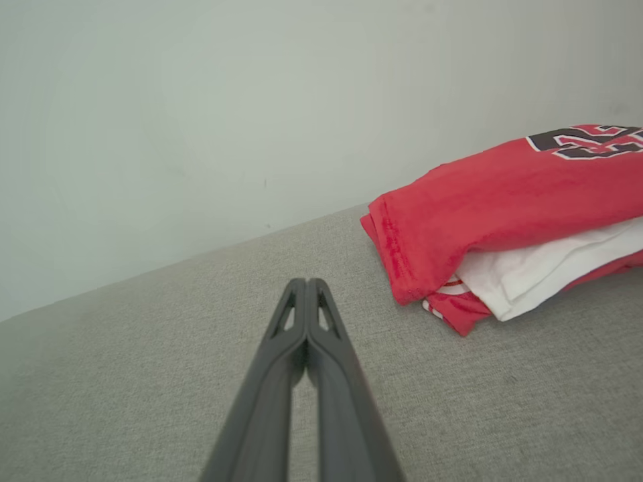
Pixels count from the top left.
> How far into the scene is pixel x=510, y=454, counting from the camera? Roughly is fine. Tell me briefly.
15 cm, roughly.
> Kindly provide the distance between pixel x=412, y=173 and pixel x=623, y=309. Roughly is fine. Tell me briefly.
Approximately 51 cm.
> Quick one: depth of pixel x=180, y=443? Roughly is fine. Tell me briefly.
Estimated at 20 cm.
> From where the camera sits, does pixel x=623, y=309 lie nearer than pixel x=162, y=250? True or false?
true
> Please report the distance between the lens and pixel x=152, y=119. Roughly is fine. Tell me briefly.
Close to 60 cm.
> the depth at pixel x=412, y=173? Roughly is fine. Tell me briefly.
Depth: 68 cm.
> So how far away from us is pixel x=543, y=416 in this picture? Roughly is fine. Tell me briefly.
The depth is 16 cm.
